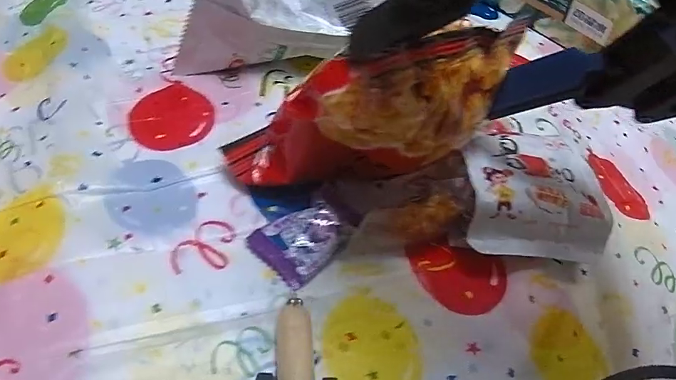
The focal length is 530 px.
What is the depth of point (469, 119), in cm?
18.3
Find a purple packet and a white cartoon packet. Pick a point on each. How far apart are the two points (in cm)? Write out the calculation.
Purple packet: at (297, 246), depth ~ 19.9 cm
White cartoon packet: at (538, 198), depth ~ 19.3 cm
Offset across the image ~ 9.6 cm
Depth offset = 19.9 - 19.3 = 0.6 cm
Distance = sqrt(offset across the image**2 + depth offset**2) = sqrt(9.6**2 + 0.6**2) = 9.6 cm
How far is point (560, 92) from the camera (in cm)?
16.0
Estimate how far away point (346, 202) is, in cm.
20.7
